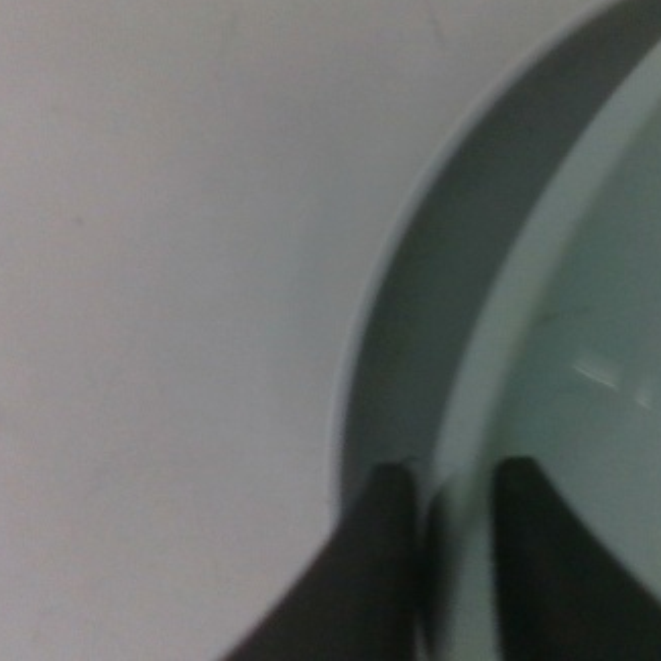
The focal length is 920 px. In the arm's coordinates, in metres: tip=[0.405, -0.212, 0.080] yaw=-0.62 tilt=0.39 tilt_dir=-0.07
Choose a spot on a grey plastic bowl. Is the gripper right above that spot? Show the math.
Grey plastic bowl: pixel (450, 277)
Where the gripper would land: (350, 415)
Offset right in the picture ≈ 0.020 m
Offset up in the picture ≈ 0.025 m
Picture right, in the arm's axes = (cos(yaw), sin(yaw)) = (cos(-0.62), sin(-0.62)) = (0.814, -0.581)
Picture up, in the arm's axes = (-sin(yaw), cos(yaw)) = (0.581, 0.814)
Move = offset right × picture right + offset up × picture up = 0.020 × (0.814, -0.581) + 0.025 × (0.581, 0.814) = (0.031, 0.009) m
New position = tip + move = (0.405, -0.212) + (0.031, 0.009) = (0.436, -0.203) m
Length of the move = √(0.031² + 0.009²) = 0.032 m
Lined up (within 0.02 m)? 0.032 ≥ 0.02, so no
